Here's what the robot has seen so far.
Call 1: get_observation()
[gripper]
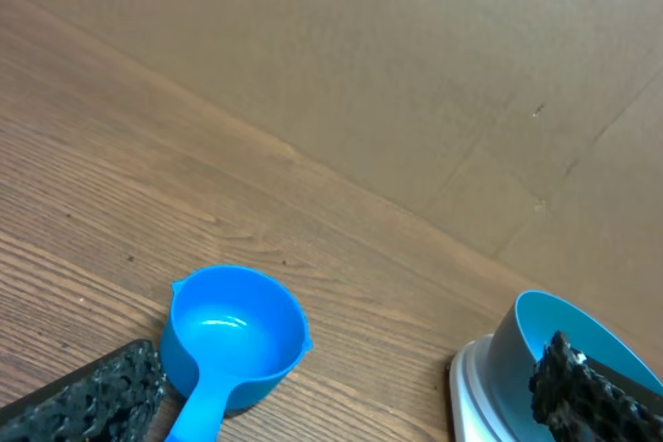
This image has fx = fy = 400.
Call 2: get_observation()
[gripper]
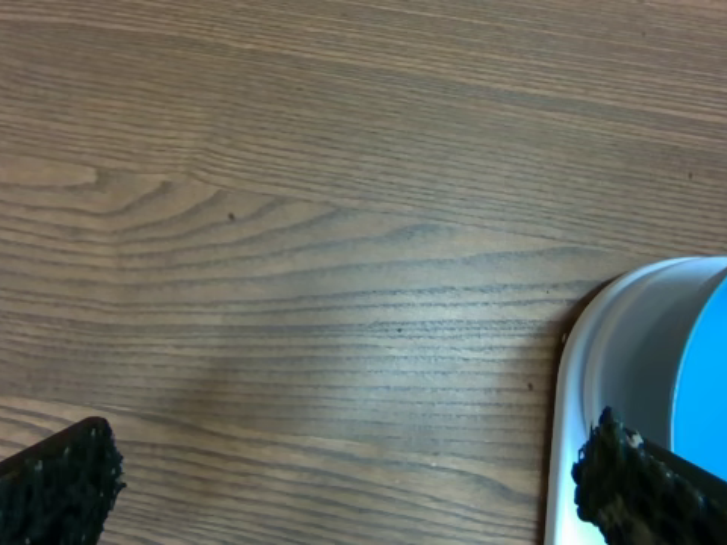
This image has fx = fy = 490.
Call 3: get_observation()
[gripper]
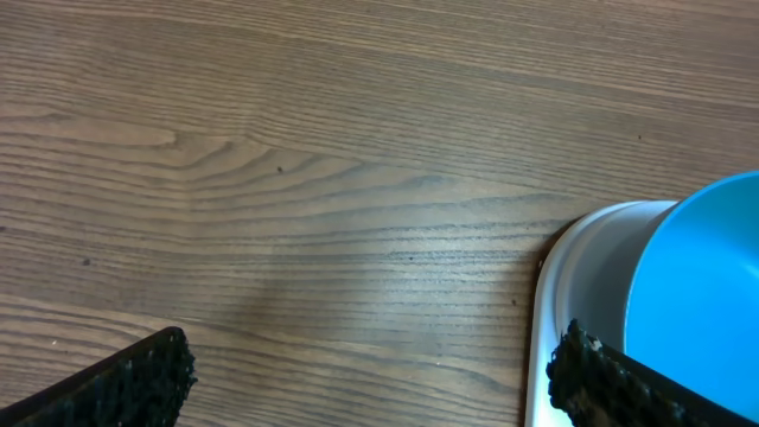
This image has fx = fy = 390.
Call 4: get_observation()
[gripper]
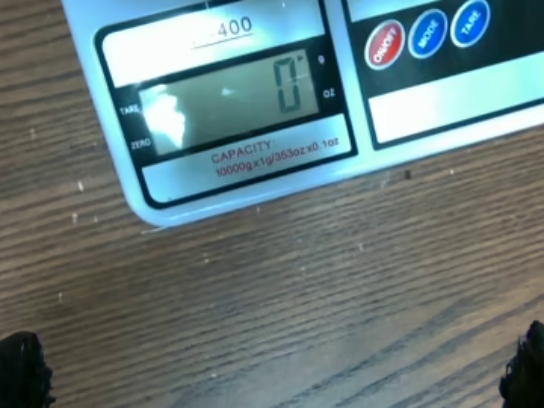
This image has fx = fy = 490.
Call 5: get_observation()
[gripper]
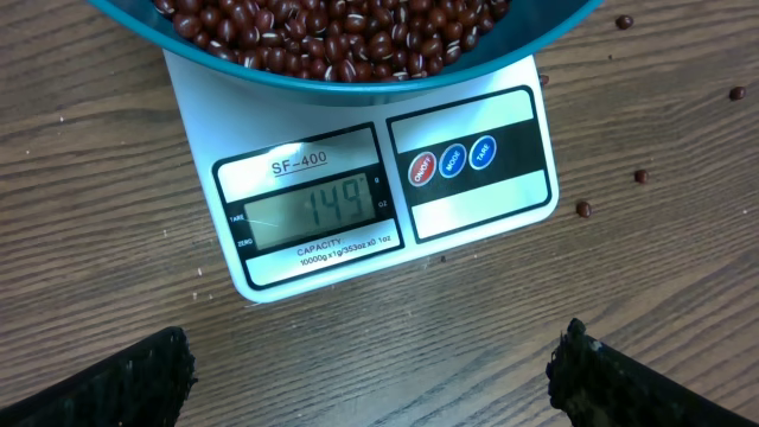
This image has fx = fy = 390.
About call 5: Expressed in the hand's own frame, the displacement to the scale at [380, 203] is 0.00 m right, 0.00 m up and 0.08 m forward.
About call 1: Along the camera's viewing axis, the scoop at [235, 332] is 0.27 m out.
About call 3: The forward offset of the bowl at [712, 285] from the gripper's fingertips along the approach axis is 0.11 m.
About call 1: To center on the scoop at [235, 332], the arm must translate left.
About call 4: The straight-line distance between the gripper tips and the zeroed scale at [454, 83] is 0.11 m.
